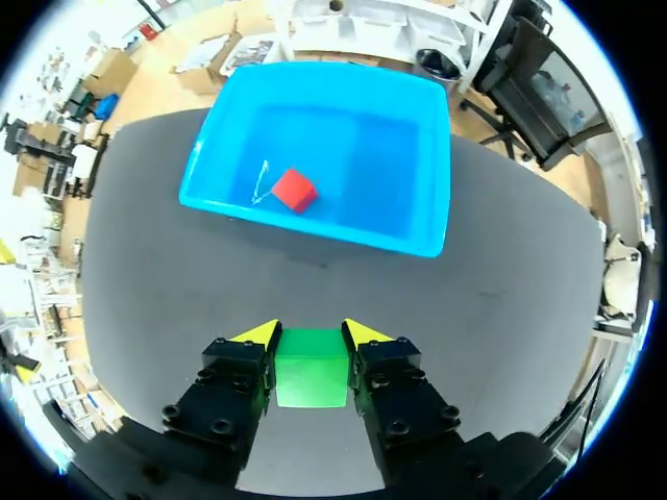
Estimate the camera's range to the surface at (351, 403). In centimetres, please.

The surface at (351, 403) appears at a camera distance of 19.8 cm.

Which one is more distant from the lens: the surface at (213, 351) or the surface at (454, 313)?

Checking the surface at (213, 351) against the surface at (454, 313), the farther from the camera turns out to be the surface at (454, 313).

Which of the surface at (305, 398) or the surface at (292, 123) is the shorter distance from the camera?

Measured from the camera, the closer of the surface at (305, 398) and the surface at (292, 123) is the surface at (305, 398).

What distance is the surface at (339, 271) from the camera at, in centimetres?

The range from the camera to the surface at (339, 271) is 21.4 cm.

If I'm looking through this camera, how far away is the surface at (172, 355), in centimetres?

The camera sees the surface at (172, 355) at a depth of 23.0 cm.

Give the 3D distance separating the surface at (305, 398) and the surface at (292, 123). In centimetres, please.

The surface at (292, 123) lies at a distance from the surface at (305, 398) of about 26.3 cm.

